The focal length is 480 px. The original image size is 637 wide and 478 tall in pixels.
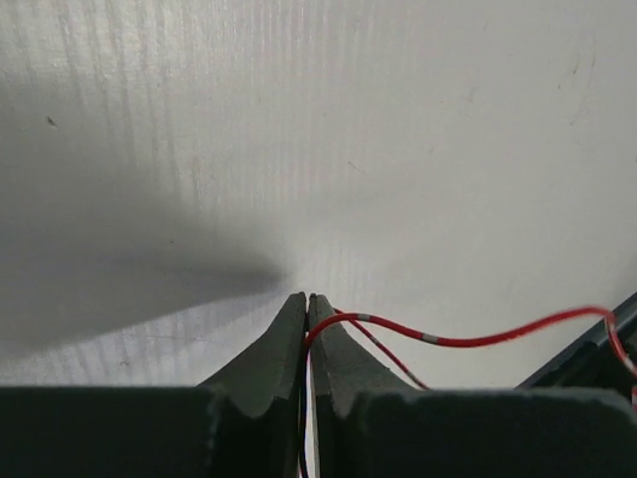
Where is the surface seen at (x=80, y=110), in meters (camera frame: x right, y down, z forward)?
(-0.048, -0.026, 0.095)

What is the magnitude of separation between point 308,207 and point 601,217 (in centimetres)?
25.7

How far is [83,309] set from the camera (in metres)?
0.112

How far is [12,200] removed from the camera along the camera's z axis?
3.68 inches

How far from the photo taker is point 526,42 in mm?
182

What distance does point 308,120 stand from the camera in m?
0.132

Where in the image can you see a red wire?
[466, 339]

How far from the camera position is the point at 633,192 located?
0.338 m

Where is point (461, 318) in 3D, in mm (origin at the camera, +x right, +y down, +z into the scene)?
(74, 41, 244)

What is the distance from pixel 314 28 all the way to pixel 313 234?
0.197 feet

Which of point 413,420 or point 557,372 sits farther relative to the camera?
point 557,372

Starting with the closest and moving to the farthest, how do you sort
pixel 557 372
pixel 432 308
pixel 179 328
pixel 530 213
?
1. pixel 179 328
2. pixel 432 308
3. pixel 530 213
4. pixel 557 372

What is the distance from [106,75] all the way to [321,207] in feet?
0.239

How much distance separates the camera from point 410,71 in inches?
5.88

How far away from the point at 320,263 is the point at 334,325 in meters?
0.048

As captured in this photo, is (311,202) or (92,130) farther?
(311,202)

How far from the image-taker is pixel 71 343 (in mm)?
114

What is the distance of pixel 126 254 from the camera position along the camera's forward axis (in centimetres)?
11.4
